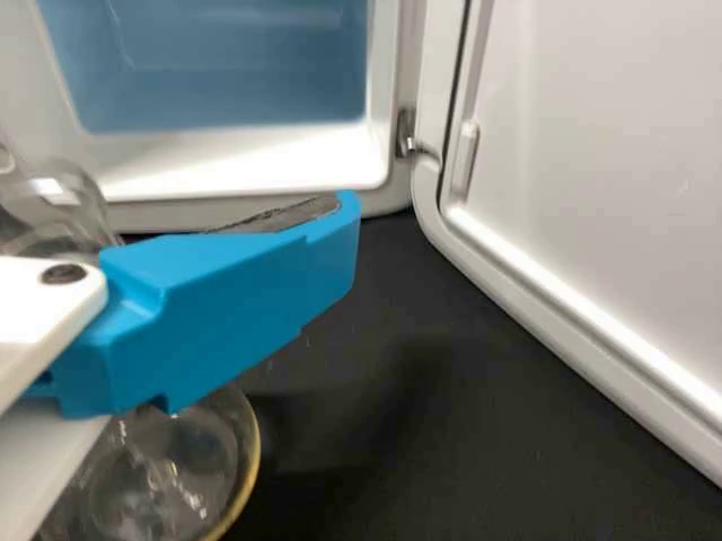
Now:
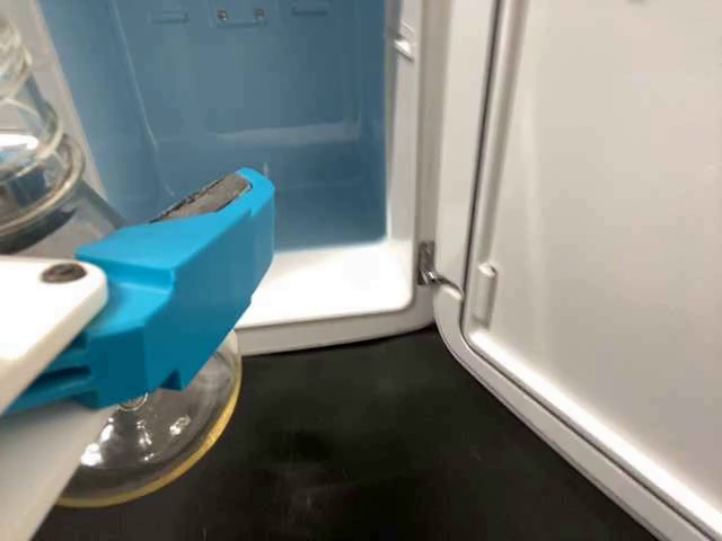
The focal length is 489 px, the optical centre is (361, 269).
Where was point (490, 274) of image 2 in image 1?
[472, 134]
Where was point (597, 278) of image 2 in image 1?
[590, 122]
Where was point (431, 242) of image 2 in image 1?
[412, 110]
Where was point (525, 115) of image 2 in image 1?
out of view
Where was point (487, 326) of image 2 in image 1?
[466, 197]
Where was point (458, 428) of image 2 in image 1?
[428, 306]
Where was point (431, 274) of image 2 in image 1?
[410, 142]
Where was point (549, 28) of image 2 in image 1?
out of view
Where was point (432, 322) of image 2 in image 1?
[408, 202]
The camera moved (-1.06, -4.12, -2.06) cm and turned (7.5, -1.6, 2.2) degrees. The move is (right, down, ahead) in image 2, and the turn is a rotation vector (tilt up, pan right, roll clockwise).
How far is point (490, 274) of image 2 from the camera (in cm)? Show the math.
Same point in image 1: (472, 134)
Lens distortion: small
Corrected for the turn = (472, 134) rotated by (-7.5, 1.6, -2.2) degrees = (479, 196)
Parallax in y = 196 - 274 = -78 px
Pixels from centre = 196 - 269 = -73 px
Depth = (focal length * move down - pixels from centre * move ahead) / parallax = (489 * (-4.12) - (-73) * (-2.06)) / (-78) = (-2014.68 - 150.38) / (-78) = -2165.06 / (-78) = 27.8 cm
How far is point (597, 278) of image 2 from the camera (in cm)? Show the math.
Same point in image 1: (590, 122)
Lens distortion: small
Corrected for the turn = (590, 122) rotated by (-7.5, 1.6, -2.2) degrees = (595, 179)
Parallax in y = 179 - 278 = -99 px
Pixels from centre = 179 - 269 = -90 px
Depth = (focal length * move down - pixels from centre * move ahead) / parallax = (489 * (-4.12) - (-90) * (-2.06)) / (-99) = (-2014.68 - 185.4) / (-99) = -2200.08 / (-99) = 22.2 cm
